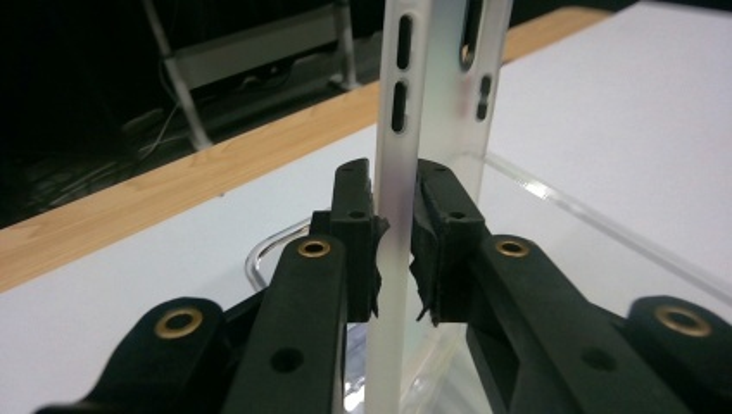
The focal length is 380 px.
point 328,242-to-point 296,71 depth gap - 1.86m
point 204,114 z distance from camera - 1.63m
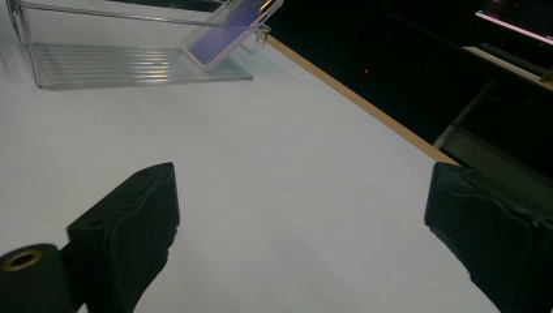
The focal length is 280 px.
point 181,281-to-point 171,84 depth gap - 0.16m
point 200,223 z distance from camera - 0.20m
